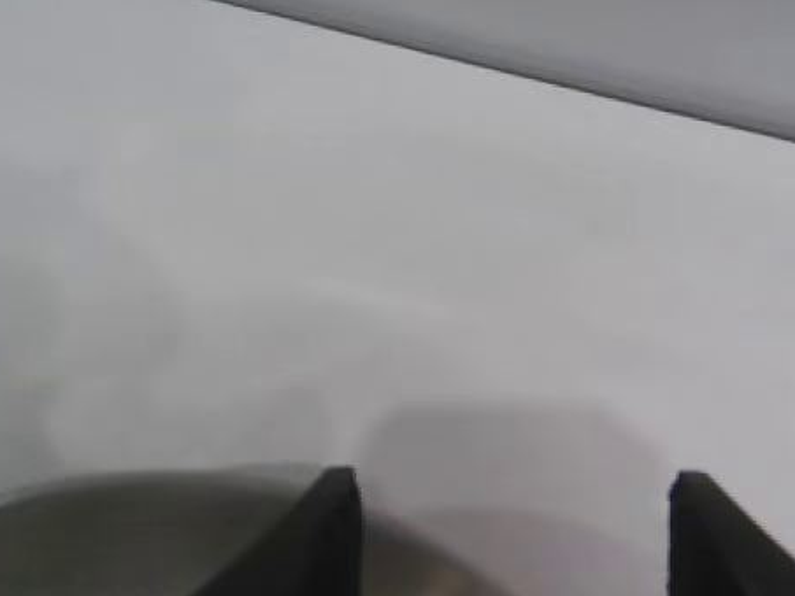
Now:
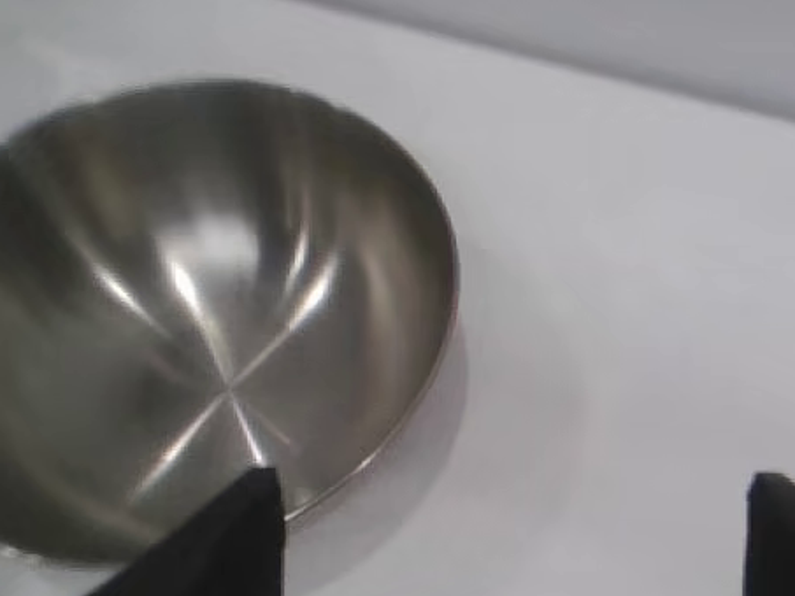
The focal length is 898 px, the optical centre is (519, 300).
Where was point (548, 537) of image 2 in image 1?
out of view
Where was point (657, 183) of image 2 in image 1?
[679, 347]
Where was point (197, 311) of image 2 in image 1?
out of view
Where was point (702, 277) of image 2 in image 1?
hidden
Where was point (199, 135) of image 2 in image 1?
out of view
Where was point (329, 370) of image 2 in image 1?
out of view
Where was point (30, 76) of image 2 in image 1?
out of view
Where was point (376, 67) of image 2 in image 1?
[198, 112]
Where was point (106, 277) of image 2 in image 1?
out of view
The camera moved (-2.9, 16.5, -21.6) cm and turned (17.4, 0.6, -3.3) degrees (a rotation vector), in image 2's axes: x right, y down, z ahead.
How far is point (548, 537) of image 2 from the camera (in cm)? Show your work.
In image 1: out of view, so can't triangulate
Depth by eye ≈ 36.6 cm
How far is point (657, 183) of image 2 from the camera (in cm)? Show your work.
In image 1: (679, 347)
Lens distortion: small
Without the rotation = (679, 347) rotated by (-17.4, -0.6, 3.3) degrees = (668, 643)
Disparity in y = 643 − 183 = 460 px
Pixels from centre = 643 − 300 = 343 px
Depth = (focal length × move down − pixels from centre × move ahead) / disparity = (898 × 16.5 − 343 × (-21.6)) / 460 = (14817 − (-7408.8)) / 460 = 22225.8 / 460 = 48.3 cm
